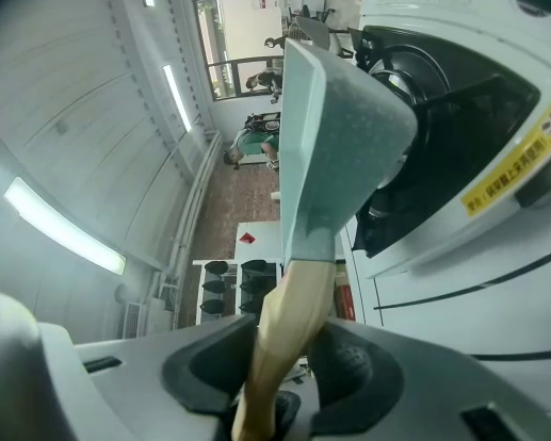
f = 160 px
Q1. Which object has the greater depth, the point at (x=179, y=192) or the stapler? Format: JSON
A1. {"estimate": null}

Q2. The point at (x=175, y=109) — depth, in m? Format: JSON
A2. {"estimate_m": 2.47}

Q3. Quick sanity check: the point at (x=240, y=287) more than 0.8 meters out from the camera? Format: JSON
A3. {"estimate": true}

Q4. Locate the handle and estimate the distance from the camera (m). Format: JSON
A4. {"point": [284, 333], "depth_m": 0.05}

